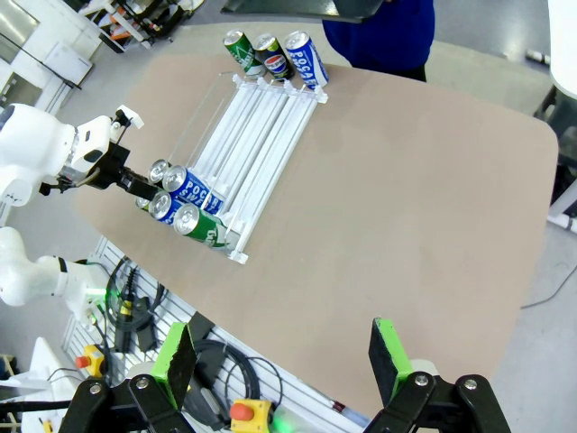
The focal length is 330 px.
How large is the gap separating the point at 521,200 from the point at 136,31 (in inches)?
123.72

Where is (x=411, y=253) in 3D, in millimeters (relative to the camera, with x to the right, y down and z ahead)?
(194, 45, 499)

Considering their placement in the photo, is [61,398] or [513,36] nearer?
[61,398]

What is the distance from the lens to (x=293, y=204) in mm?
602

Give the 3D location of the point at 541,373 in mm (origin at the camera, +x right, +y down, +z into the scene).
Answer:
(1069, 625, 997)

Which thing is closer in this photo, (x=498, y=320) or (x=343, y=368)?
(x=498, y=320)

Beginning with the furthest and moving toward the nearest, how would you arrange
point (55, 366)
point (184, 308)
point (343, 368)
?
point (55, 366), point (184, 308), point (343, 368)

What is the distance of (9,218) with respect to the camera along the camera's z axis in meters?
3.117

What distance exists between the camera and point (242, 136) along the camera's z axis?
68.8cm

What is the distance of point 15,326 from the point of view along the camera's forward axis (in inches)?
96.70

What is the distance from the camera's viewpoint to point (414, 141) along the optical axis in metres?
0.546

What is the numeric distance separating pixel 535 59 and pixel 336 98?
1.599 m

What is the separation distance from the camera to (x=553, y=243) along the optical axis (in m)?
1.125

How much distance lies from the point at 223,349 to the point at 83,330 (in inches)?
23.30

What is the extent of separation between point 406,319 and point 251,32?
235.1 centimetres

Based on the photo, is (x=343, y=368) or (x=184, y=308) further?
(x=184, y=308)

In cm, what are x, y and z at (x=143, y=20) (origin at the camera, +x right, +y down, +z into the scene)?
(-133.2, -187.5, 238.8)

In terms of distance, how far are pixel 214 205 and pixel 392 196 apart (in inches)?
13.01

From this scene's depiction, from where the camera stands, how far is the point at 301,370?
51.1 cm

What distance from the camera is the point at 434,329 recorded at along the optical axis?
45.4cm

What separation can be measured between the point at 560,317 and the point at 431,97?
1.197m

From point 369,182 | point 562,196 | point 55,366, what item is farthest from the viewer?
point 562,196

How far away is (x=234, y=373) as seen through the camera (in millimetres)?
705
